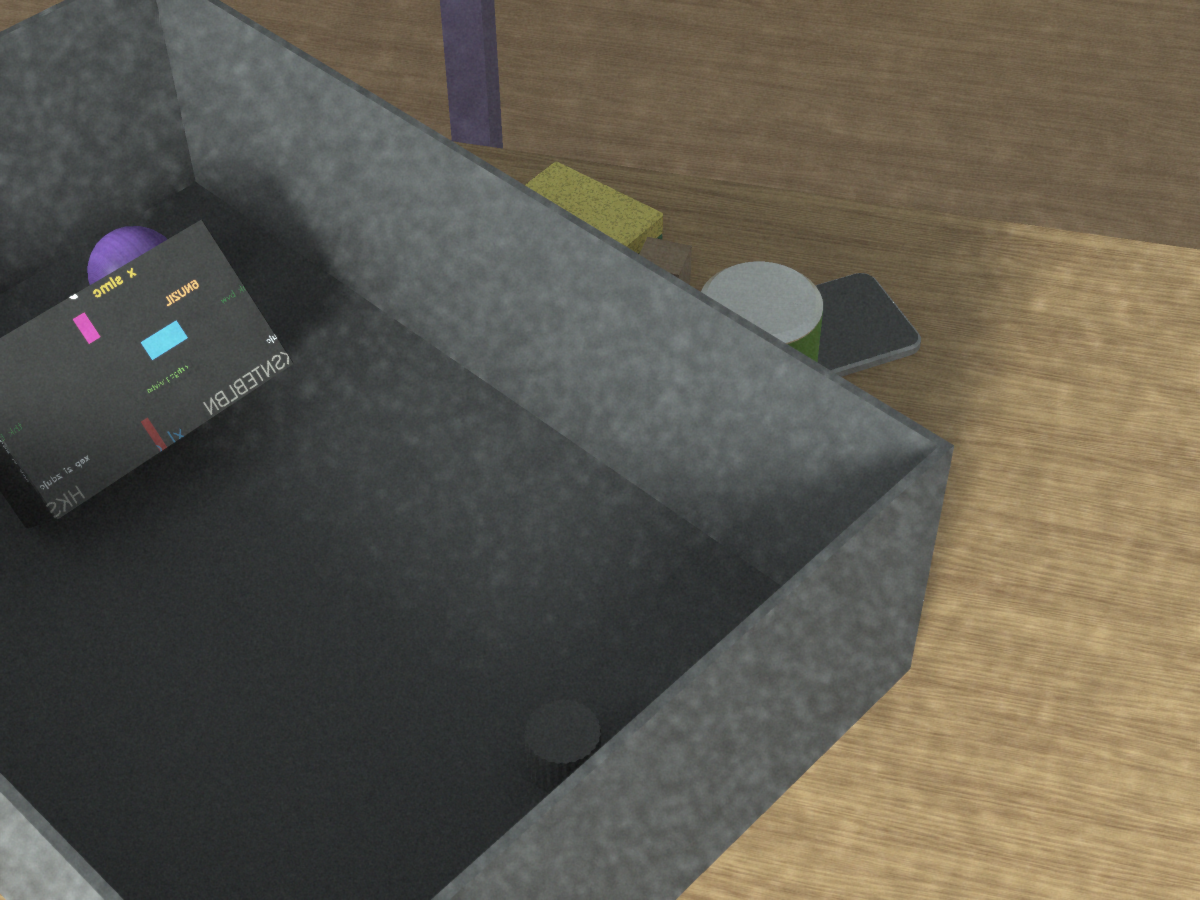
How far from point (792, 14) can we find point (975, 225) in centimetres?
187.5

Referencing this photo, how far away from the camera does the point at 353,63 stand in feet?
9.453

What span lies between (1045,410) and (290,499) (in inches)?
17.51

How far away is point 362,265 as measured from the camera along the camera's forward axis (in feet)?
3.645

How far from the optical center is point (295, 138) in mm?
1083

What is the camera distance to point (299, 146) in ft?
3.558

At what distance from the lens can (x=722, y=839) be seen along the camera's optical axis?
0.852 m

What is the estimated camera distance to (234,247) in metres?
1.168

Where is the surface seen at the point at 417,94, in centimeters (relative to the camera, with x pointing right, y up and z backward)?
(-28.7, 55.8, -282.2)

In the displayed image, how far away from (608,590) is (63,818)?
0.987 ft

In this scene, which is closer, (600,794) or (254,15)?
(600,794)

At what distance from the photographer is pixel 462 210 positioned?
992mm

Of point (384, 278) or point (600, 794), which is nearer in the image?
point (600, 794)

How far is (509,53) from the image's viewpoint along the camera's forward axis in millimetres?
2897

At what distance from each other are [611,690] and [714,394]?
16.1 cm

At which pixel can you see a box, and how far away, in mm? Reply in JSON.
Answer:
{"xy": [126, 372], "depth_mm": 977}

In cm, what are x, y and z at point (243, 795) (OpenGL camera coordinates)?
(-17.5, -17.0, -88.4)

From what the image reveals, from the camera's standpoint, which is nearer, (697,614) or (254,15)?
(697,614)
